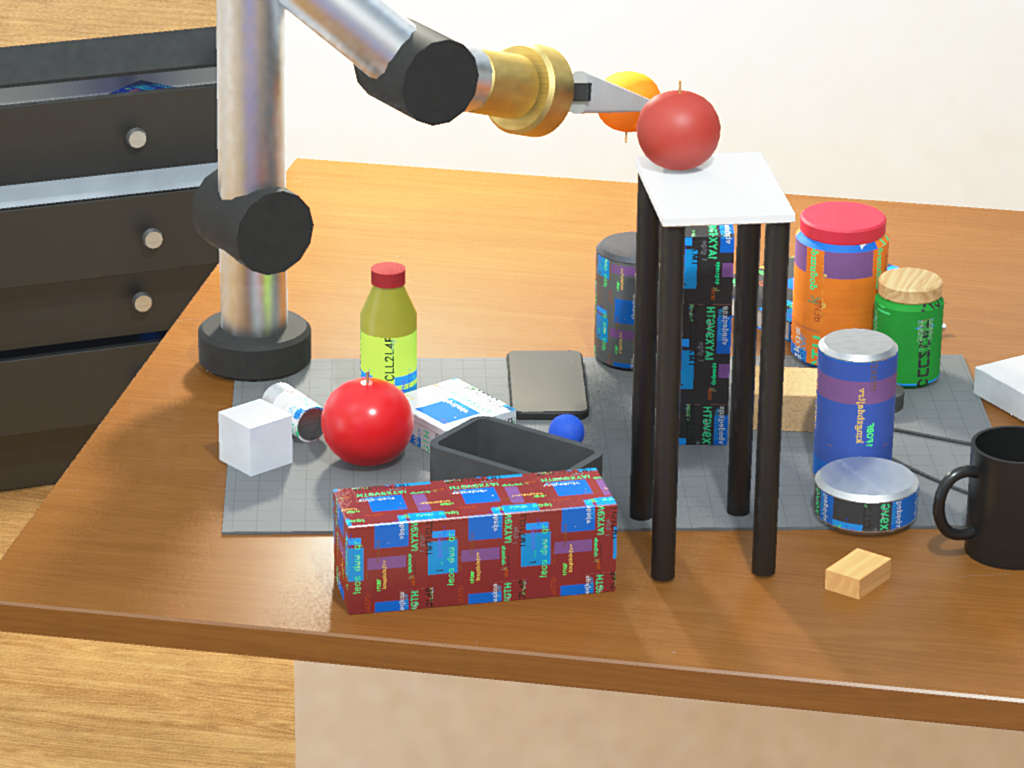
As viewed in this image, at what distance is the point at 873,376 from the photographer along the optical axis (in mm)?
2924

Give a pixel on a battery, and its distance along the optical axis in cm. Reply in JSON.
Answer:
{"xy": [298, 409], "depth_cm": 303.6}

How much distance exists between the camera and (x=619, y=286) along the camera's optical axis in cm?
316.3

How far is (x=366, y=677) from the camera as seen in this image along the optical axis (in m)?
3.951

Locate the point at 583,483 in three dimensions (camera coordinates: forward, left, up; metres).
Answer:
(2.799, -0.056, -0.078)

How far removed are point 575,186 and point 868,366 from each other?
0.790 meters

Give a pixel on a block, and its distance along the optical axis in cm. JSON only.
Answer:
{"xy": [857, 573], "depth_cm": 279.0}

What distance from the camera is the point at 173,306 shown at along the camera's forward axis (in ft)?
16.311

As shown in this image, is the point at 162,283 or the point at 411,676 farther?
the point at 162,283

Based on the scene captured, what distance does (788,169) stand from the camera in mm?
3627

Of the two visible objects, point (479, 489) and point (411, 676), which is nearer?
point (479, 489)

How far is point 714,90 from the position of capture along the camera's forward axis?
142.08 inches

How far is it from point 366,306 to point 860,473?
45.7 cm

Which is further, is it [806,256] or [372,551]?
[806,256]

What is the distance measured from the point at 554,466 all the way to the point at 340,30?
1.446 ft

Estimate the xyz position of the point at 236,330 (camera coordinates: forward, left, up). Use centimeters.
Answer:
(316.9, 24.6, 4.8)

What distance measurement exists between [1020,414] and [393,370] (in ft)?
1.803

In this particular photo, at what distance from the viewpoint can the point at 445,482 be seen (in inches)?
110.18

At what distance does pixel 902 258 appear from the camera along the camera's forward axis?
11.388ft
